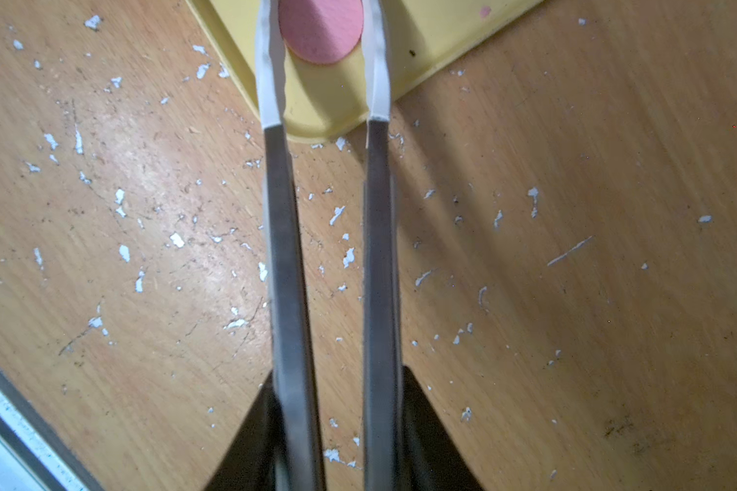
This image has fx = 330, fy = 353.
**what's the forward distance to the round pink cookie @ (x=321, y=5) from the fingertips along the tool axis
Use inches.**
4.8 inches.

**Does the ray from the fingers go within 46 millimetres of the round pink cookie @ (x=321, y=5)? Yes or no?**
No.

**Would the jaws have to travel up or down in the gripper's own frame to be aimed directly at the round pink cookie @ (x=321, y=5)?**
Up.

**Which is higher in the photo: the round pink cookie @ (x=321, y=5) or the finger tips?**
The round pink cookie @ (x=321, y=5).

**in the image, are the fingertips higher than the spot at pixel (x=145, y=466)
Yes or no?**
Yes.

